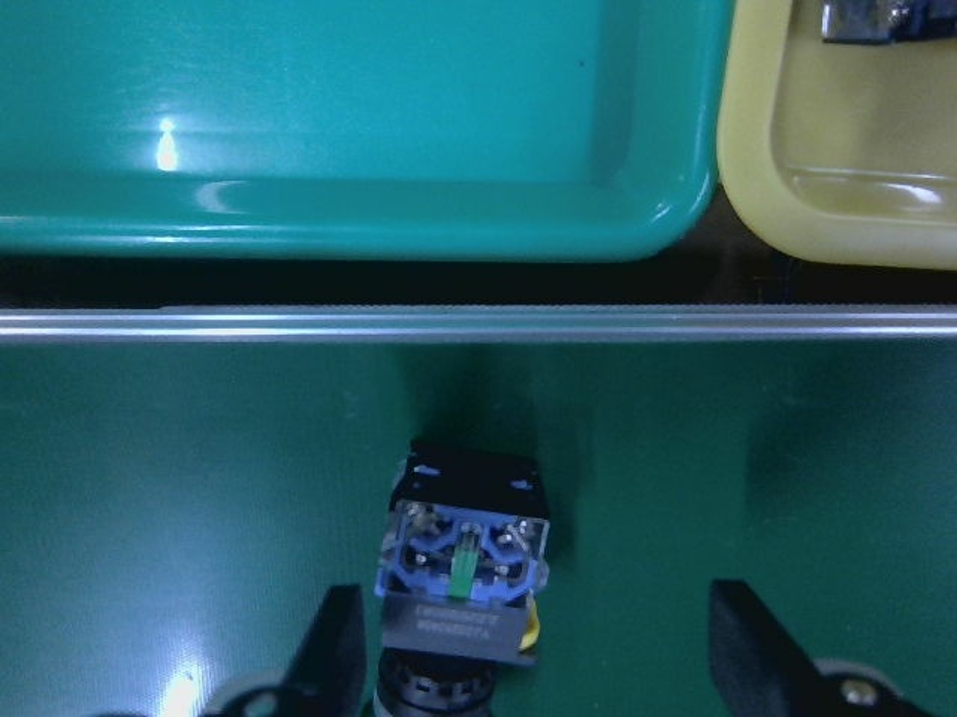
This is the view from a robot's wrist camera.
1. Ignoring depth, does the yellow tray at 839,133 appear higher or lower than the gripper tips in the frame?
Higher.
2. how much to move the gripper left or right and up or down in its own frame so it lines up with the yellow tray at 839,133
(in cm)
Right: 9.8 cm, up: 12.0 cm.
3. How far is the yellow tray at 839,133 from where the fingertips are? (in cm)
Approx. 16.9 cm.
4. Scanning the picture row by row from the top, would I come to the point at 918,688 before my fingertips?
No.
